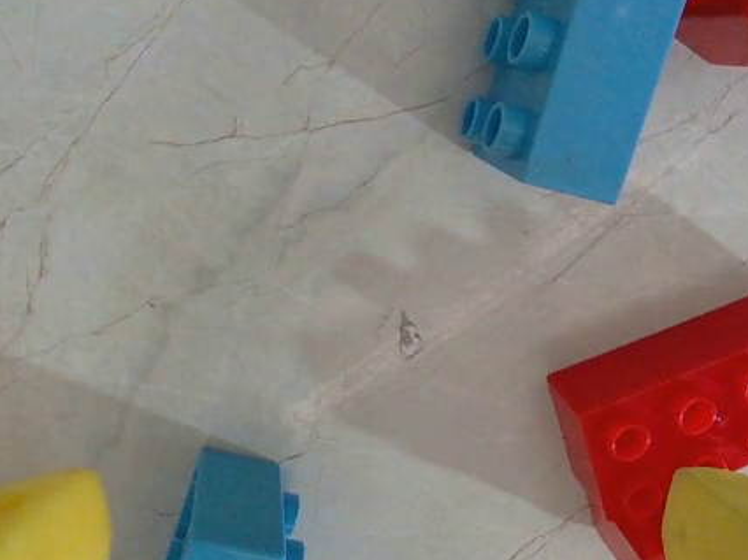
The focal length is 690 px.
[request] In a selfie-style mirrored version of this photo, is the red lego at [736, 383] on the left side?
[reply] yes
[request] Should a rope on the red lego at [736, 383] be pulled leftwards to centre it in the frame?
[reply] yes
